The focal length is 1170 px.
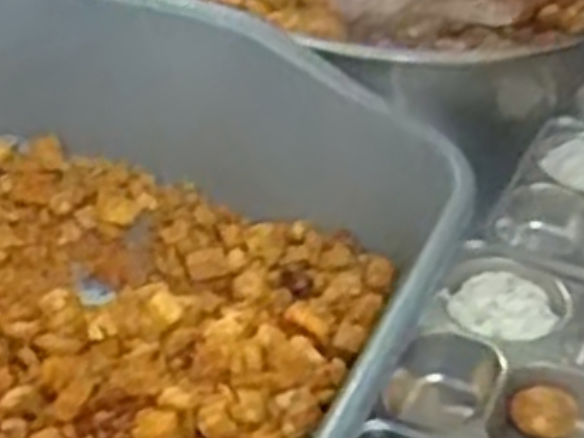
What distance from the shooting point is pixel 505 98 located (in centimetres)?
104.4

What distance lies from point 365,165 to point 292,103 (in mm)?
72

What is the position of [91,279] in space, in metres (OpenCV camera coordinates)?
(-0.148, 0.045, 0.889)

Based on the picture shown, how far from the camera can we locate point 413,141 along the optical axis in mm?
849

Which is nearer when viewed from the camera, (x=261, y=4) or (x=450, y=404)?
(x=450, y=404)

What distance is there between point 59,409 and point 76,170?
284 millimetres

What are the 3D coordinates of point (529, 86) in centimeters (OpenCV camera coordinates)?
(21.7, -12.1, 105.7)

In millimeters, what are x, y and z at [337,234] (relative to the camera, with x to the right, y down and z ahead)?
(36, 12, 929)

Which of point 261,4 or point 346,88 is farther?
point 261,4

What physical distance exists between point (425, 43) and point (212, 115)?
307 mm

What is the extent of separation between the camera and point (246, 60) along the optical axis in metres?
0.893

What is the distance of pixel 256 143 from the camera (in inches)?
36.72

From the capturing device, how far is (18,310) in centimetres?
84.0

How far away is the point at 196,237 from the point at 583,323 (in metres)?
0.310

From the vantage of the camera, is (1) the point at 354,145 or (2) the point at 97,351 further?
(1) the point at 354,145

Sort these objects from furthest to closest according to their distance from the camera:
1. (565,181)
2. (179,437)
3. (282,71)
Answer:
(565,181) > (282,71) > (179,437)

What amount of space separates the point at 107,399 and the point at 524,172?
1.497ft

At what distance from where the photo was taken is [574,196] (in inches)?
39.43

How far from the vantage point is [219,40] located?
2.934 feet

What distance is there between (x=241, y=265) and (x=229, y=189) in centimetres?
8.8

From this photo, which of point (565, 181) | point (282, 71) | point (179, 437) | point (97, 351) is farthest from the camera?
point (565, 181)

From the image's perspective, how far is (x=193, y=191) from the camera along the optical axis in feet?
3.132

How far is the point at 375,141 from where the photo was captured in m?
0.874
